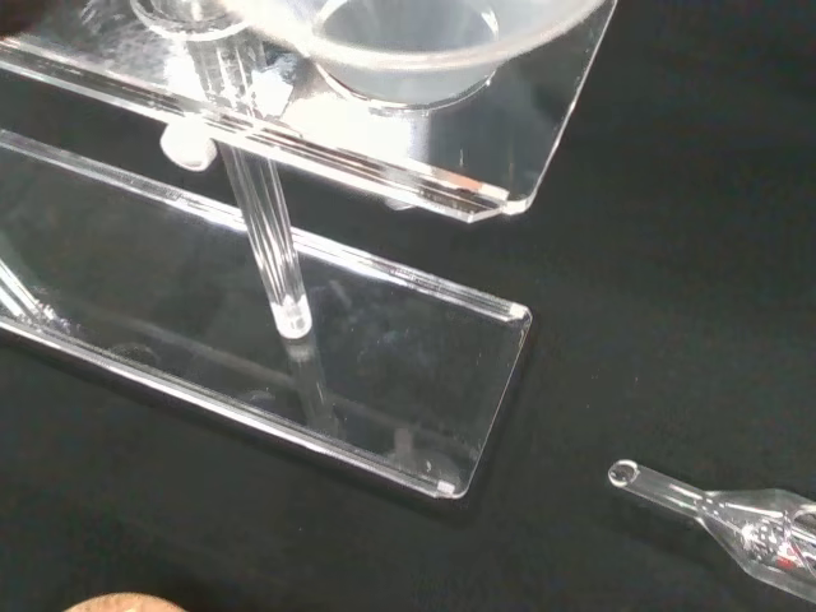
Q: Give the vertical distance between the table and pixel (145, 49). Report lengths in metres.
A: 0.182m.
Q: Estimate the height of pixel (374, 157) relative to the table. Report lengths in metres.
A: 0.183m.
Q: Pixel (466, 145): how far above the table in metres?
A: 0.185m.
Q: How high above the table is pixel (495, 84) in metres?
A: 0.185m.
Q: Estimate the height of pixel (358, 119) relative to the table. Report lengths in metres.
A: 0.184m.
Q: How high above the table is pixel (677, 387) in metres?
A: 0.000m.
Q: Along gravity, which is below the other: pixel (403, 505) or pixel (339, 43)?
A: Pixel (403, 505).
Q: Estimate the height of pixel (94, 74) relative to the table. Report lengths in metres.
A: 0.182m.
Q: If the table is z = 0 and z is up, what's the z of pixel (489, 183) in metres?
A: 0.185m.
